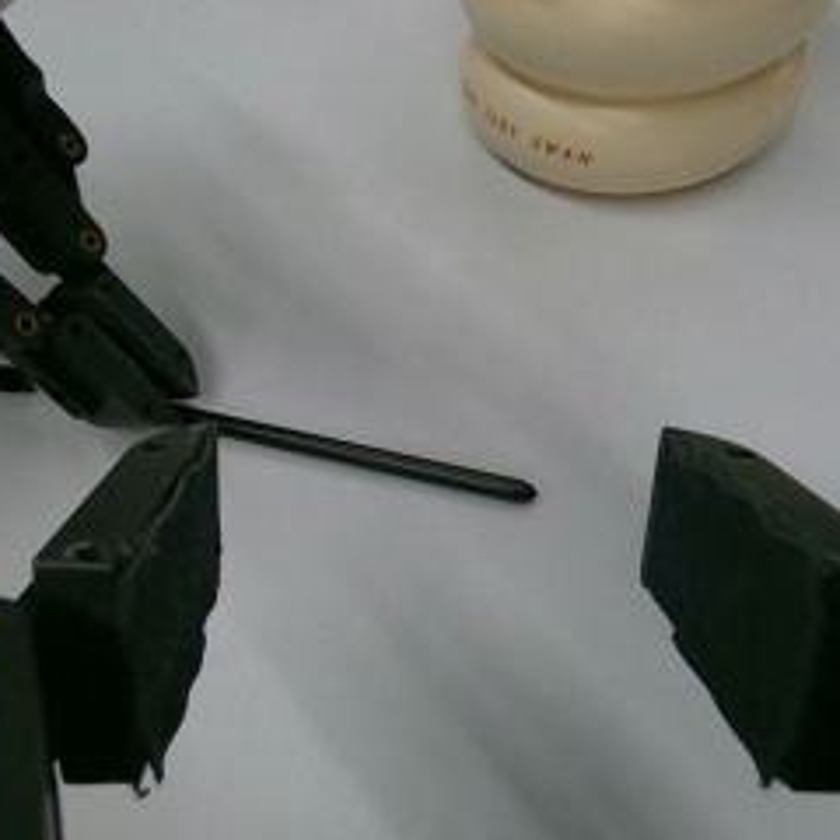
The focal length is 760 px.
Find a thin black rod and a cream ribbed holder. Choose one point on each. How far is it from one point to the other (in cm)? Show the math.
Thin black rod: at (456, 477), depth ~ 18.3 cm
Cream ribbed holder: at (631, 96), depth ~ 19.8 cm
Gap across the image ~ 10.9 cm
Depth gap = 19.8 - 18.3 = 1.5 cm
Distance = sqrt(gap across the image**2 + depth gap**2) = sqrt(10.9**2 + 1.5**2) = 11.0 cm
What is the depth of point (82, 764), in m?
0.07
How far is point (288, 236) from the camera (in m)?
0.24
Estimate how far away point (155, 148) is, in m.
0.28
